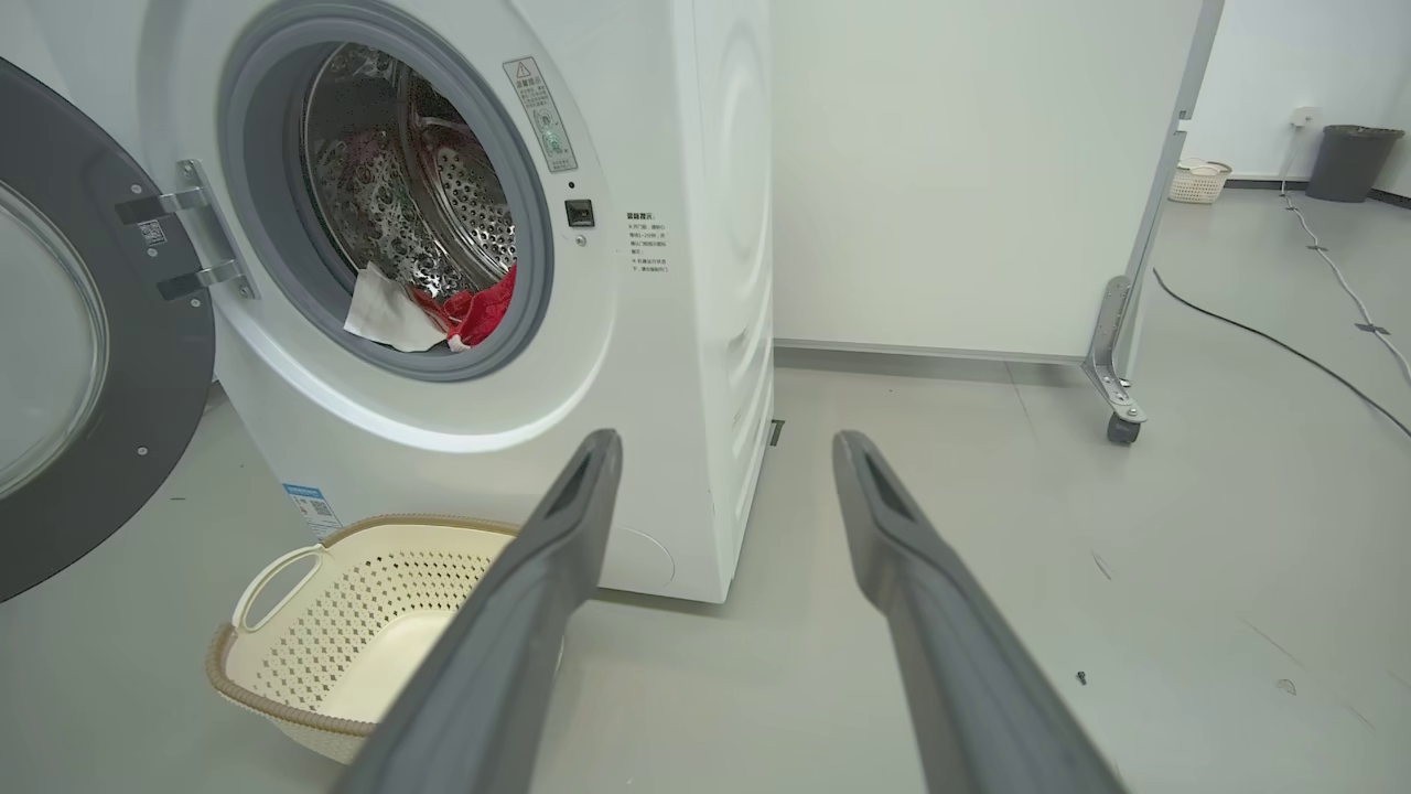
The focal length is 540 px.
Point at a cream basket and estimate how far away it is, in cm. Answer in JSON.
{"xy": [353, 629], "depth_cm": 58.4}
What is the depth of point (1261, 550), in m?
0.606
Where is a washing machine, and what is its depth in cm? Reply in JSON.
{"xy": [684, 332], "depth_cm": 43.2}
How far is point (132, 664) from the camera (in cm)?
60.1
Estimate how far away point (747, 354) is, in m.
0.632
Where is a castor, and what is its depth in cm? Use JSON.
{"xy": [1119, 424], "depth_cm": 78.3}
